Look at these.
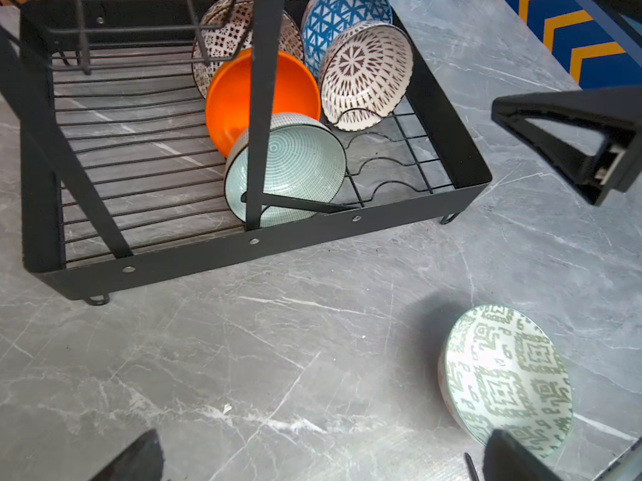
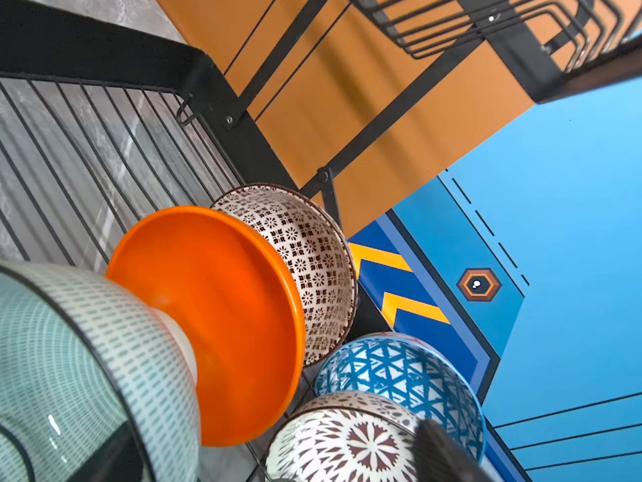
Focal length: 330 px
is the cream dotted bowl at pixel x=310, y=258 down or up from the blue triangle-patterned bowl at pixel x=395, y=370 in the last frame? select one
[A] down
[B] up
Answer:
B
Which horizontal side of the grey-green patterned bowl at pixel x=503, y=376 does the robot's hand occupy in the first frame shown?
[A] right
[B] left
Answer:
B
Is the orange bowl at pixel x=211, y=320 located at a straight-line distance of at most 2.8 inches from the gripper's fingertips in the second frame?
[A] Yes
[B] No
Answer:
B
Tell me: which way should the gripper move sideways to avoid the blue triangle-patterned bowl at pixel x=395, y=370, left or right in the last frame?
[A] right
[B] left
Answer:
B
